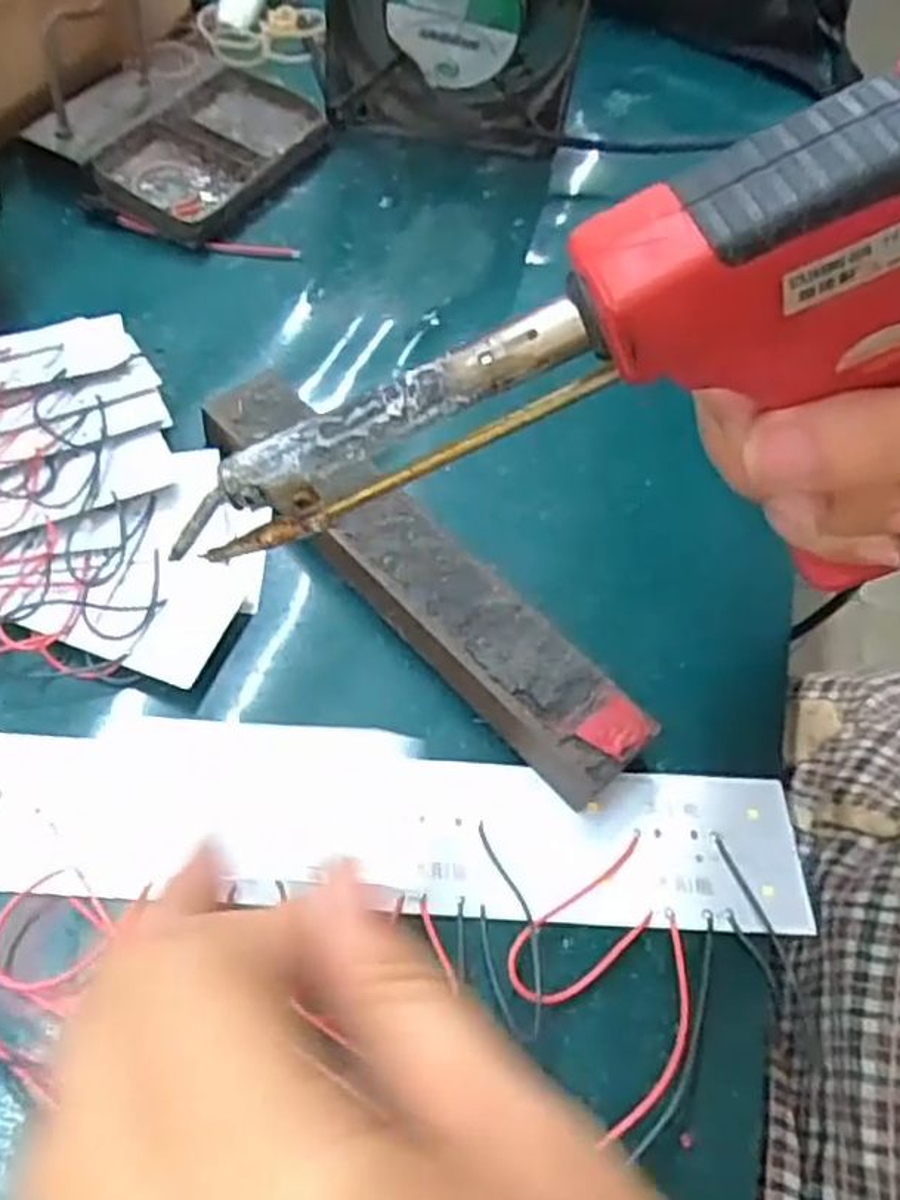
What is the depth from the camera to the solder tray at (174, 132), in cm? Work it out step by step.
Opposite edges: (22, 138), (328, 124)
Real size across the line of sight ≈ 14.5 cm
Size in the image = √((328 − 22)² + (138 − 124)²) = 306 px
Focal length ≈ 920 px
Depth = focal length × real size ÷ size in the image = 920 × 14.5 ÷ 306 = 43.6 cm
